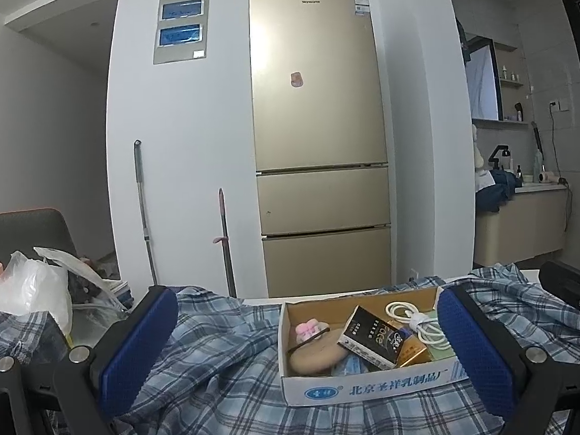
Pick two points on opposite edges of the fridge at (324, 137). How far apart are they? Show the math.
Real size ~ 50.8 cm
Opposite edges: (255, 142), (384, 133)
Apparent size = sqrt((384 - 255)**2 + (142 - 133)**2) = 129 px
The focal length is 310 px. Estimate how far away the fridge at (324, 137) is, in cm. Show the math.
Depth = focal length * real size / apparent size = 310 * 50.8 / 129 = 122.1 cm
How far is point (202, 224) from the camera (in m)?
1.64
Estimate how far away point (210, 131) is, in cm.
161.1
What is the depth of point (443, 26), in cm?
127.9
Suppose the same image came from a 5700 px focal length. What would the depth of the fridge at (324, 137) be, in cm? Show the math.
Depth = focal length * real size / apparent size = 5700 * 50.8 / 129 = 2244.7 cm
